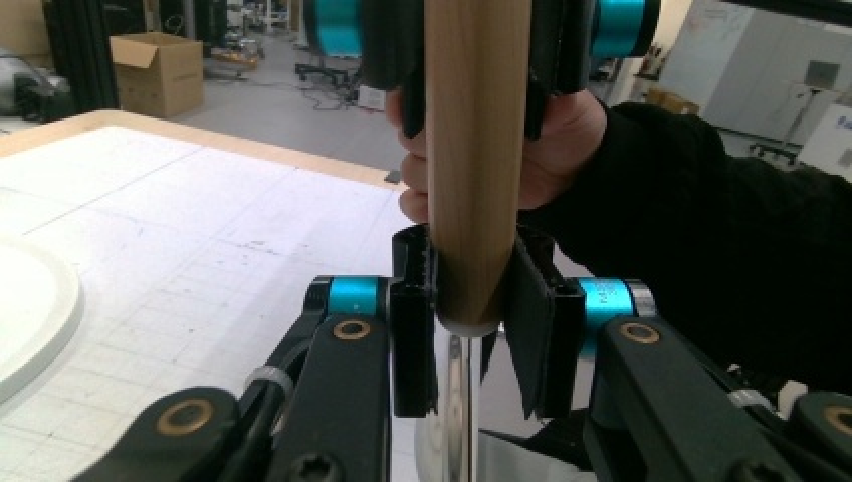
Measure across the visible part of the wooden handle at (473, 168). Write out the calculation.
Actual span ~ 1.8 cm
Edge pixels: (431, 168), (519, 168)
Span in pixels = 519 - 431 = 88 px
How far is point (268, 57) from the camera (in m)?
4.160
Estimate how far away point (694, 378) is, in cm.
6.0
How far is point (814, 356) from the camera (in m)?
0.251
